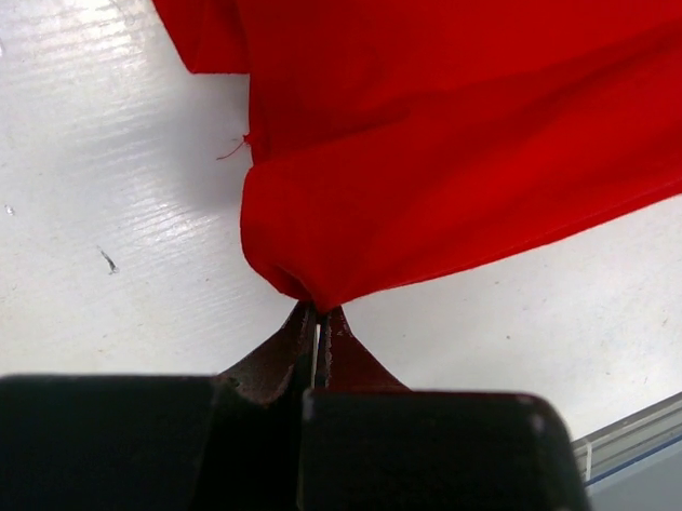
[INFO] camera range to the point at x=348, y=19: 15.3 centimetres
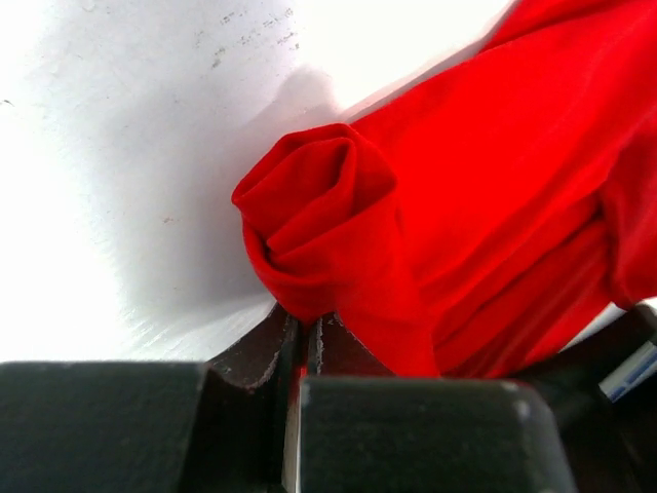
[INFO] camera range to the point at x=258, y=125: 12.1 centimetres
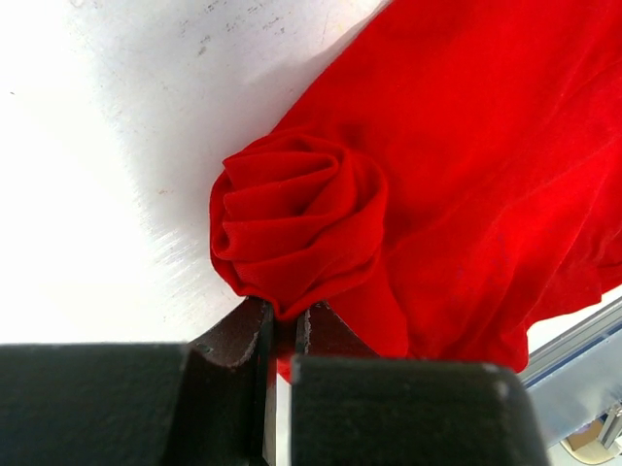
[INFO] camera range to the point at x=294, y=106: 12.5 centimetres
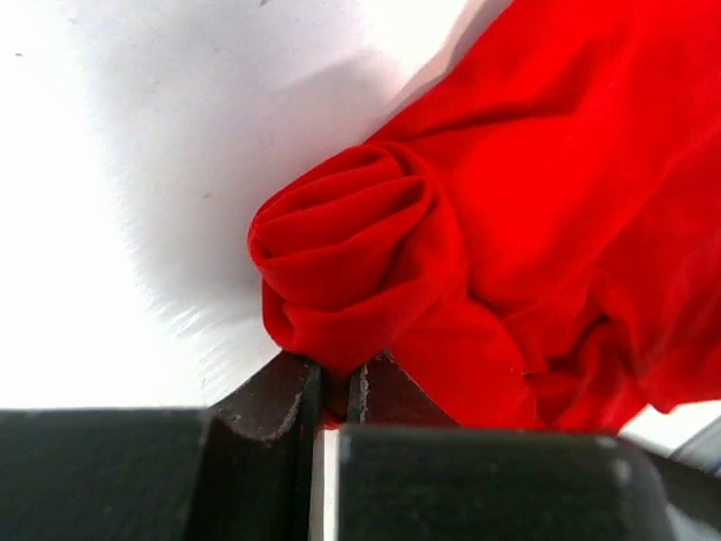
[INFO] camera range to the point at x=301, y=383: 9.2 centimetres
